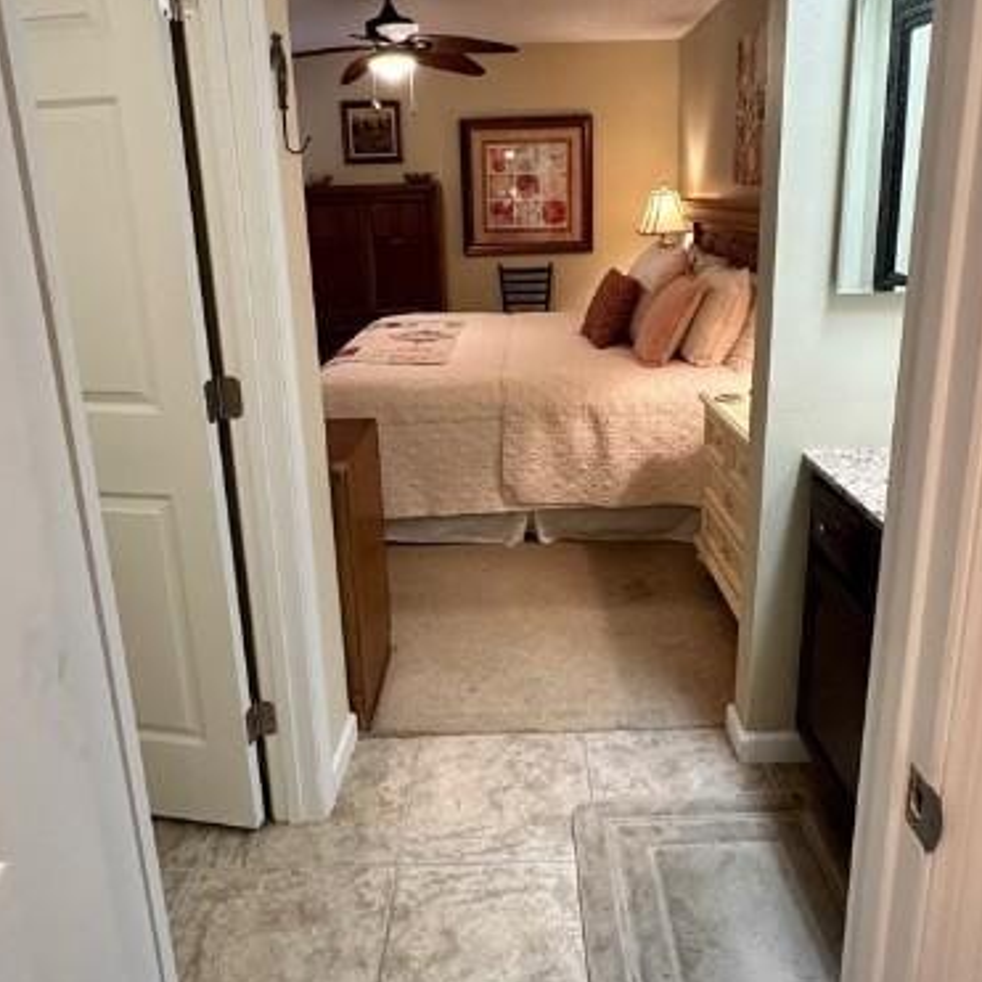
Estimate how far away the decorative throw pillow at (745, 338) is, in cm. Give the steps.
Edges: (755, 297), (736, 373)
Actual size ≈ 32.8 cm
Apparent size = √((755 - 736)² + (373 - 297)²) = 78 px
Focal length ≈ 810 px
Distance = focal length × actual size / apparent size = 810 × 32.8 / 78 = 340.6 cm
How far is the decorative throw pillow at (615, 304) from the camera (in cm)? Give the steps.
Edges: (625, 273), (599, 350)
Actual size ≈ 40.0 cm
Apparent size = √((625 - 599)² + (350 - 273)²) = 81 px
Distance = focal length × actual size / apparent size = 810 × 40.0 / 81 = 400.0 cm
